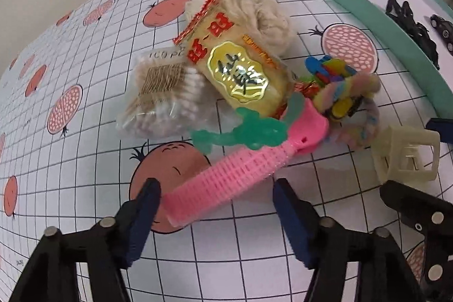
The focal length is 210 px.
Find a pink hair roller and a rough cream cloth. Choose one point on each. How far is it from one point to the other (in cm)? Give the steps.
Pink hair roller: at (226, 176), depth ≈ 10.7 cm
Rough cream cloth: at (261, 13), depth ≈ 15.9 cm
Gap across the image ≈ 13.2 cm
Depth gap = 15.9 - 10.7 = 5.2 cm
Straight-line distance = sqrt(gap across the image^2 + depth gap^2) = sqrt(13.2^2 + 5.2^2) = 14.2 cm
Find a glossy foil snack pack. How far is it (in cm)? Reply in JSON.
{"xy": [239, 67], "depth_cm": 11.8}
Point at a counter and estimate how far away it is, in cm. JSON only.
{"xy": [58, 86], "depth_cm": 23.1}
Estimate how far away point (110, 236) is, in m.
0.07
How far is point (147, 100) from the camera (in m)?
0.14
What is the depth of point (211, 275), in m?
0.11
